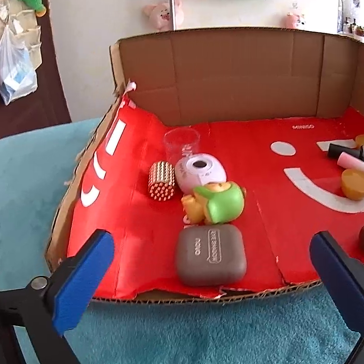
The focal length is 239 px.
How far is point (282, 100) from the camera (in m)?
0.333
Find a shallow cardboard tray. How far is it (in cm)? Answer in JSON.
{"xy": [240, 72], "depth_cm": 30.4}
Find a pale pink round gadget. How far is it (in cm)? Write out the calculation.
Location: (198, 169)
Edges: (175, 179), (220, 163)
Size in pixels = √((220 − 175)² + (179 − 163)²) = 48 px
True size ≈ 4.6 cm
Depth = focal length × true size / size in pixels = 239 × 4.6 / 48 = 22.9 cm
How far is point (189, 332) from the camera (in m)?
0.128
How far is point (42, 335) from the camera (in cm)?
4.0
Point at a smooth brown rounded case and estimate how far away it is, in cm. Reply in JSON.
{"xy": [211, 257], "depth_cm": 15.2}
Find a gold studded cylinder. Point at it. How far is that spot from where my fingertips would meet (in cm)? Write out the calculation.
Where the fingertips would meet: at (210, 227), depth ≈ 13.1 cm
Gold studded cylinder: at (161, 181), depth ≈ 21.2 cm
Ahead = object depth − fingertip depth = 21.2 − 13.1 = 8.1 cm
Right of the fingertips ≈ -4.4 cm
Down from the fingertips ≈ -1.9 cm
Total distance = √(ahead² + right² + down²) = √(8.1² + (-4.4)² + (-1.9)²) = 9.4 cm
